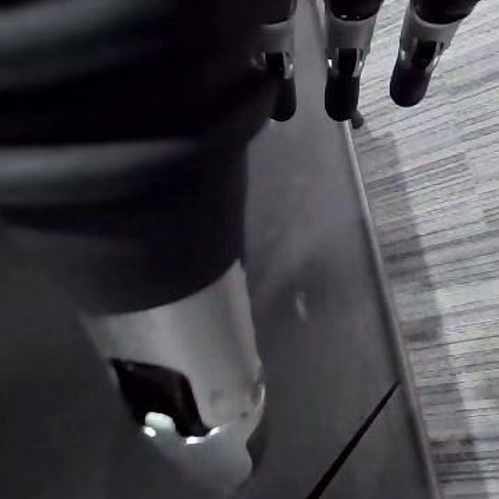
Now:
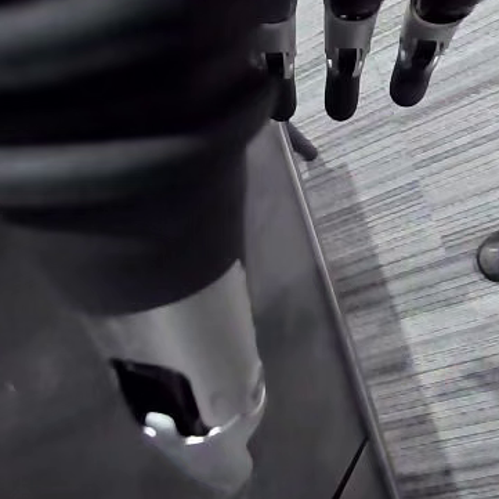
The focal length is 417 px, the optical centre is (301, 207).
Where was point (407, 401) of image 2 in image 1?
[434, 369]
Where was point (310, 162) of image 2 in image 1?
[355, 130]
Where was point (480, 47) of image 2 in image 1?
out of view
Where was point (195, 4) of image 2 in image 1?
on the gripper
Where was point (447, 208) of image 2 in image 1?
[492, 181]
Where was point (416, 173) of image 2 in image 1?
[463, 145]
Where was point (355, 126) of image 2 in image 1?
hidden
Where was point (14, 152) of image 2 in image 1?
on the gripper
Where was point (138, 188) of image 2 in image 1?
on the gripper
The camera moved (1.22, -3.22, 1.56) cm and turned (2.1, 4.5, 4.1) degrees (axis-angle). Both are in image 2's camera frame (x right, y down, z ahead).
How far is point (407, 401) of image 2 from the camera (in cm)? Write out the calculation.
Same point in image 1: (434, 369)
Lens distortion: small
Corrected for the turn = (434, 369) rotated by (-2.1, -4.5, -4.1) degrees = (412, 374)
Shift in y = 374 - 401 = -27 px
Pixels from centre = 374 - 207 = 167 px
Depth = (focal length * move down - pixels from centre * move ahead) / shift = (417 * (-3.22) - 167 * 1.56) / (-27) = (-1342.74 - 260.52) / (-27) = -1603.26 / (-27) = 59.4 cm
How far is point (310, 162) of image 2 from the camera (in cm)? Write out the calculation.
Same point in image 1: (355, 130)
Lens distortion: small
Corrected for the turn = (355, 130) rotated by (-2.1, -4.5, -4.1) degrees = (317, 144)
Shift in y = 144 - 162 = -18 px
Pixels from centre = 144 - 207 = -63 px
Depth = (focal length * move down - pixels from centre * move ahead) / shift = (417 * (-3.22) - (-63) * 1.56) / (-18) = (-1342.74 - (-98.28)) / (-18) = -1244.46 / (-18) = 69.1 cm
